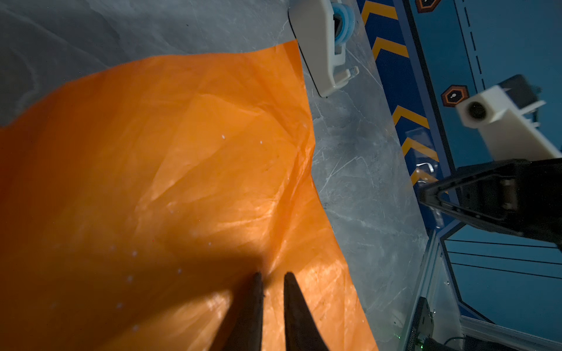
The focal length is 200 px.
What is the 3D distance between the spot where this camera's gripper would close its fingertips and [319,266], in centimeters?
4.1

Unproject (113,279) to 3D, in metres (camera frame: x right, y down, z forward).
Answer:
(-0.055, 0.034, 0.067)

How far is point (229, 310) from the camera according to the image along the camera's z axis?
0.088 meters

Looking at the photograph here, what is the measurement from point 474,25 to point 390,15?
0.516 feet

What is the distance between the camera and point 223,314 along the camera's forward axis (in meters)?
0.087

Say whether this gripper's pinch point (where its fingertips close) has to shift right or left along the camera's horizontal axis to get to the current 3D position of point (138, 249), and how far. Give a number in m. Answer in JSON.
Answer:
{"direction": "left", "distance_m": 0.049}

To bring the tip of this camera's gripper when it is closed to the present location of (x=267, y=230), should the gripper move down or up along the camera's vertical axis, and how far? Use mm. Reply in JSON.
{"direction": "up", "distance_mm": 23}

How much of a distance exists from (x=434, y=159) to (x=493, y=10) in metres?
0.281

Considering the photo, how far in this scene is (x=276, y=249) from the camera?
10.8cm

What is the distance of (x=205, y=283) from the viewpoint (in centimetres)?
8.4

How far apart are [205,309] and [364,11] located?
24.99 inches

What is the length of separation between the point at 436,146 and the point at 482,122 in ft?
1.048

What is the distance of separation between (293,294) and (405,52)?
0.573m

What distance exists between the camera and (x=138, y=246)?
0.071 meters

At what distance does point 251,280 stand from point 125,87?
0.294ft

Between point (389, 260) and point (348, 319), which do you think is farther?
point (389, 260)

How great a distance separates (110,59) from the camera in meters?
0.131

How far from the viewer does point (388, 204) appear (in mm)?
383

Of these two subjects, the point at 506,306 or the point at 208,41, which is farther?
the point at 506,306

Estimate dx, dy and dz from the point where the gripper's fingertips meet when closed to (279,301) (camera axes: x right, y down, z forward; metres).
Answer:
(0.002, 0.012, 0.007)

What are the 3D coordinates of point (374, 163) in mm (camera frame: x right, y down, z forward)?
(185, -15, 367)

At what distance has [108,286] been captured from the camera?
0.217 feet

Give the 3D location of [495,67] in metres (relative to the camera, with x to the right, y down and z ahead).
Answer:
(0.427, -0.190, 0.380)

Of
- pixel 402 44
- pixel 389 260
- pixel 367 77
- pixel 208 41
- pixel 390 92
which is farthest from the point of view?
pixel 390 92

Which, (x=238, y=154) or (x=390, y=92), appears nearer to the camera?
(x=238, y=154)

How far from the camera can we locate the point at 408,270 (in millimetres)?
399

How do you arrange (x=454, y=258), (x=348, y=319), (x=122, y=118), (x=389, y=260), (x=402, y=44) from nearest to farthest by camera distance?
(x=122, y=118), (x=348, y=319), (x=389, y=260), (x=402, y=44), (x=454, y=258)
